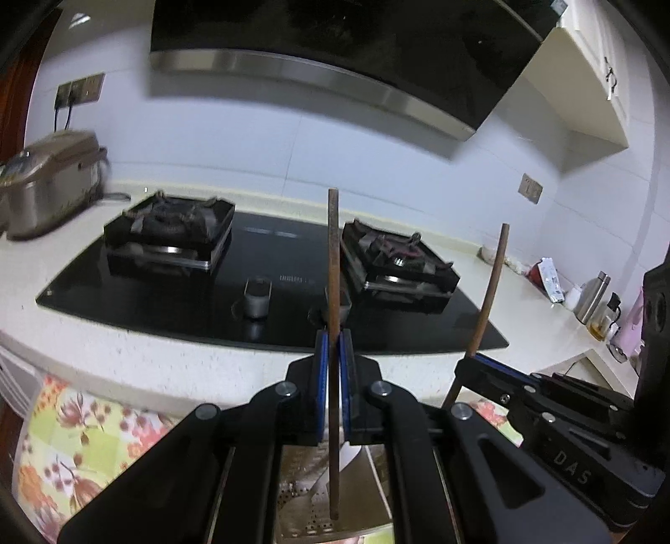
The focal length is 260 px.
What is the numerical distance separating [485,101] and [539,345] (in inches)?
25.09

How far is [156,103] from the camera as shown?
1.540 feet

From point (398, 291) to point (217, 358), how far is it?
33.4 cm

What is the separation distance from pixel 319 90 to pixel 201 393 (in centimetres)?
71.4

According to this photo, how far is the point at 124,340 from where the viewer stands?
0.211 meters

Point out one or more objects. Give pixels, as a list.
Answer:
- perforated utensil holder (302, 502)
- rice cooker (50, 176)
- floral cloth (84, 444)

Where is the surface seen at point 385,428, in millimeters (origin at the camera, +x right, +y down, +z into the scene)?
(15, 46, 66)

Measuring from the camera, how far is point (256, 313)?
11.63 inches

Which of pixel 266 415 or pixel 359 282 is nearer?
pixel 266 415

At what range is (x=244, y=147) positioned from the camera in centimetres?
61.0

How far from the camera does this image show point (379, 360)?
307 millimetres

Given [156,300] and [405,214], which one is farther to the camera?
[405,214]

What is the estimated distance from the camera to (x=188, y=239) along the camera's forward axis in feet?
1.127

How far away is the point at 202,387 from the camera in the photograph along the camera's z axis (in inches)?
8.15

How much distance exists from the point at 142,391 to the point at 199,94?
701mm

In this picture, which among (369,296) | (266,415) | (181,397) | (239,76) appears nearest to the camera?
(266,415)

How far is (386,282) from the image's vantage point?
0.456m

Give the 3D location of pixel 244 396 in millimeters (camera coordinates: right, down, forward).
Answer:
(-84, 114, 215)
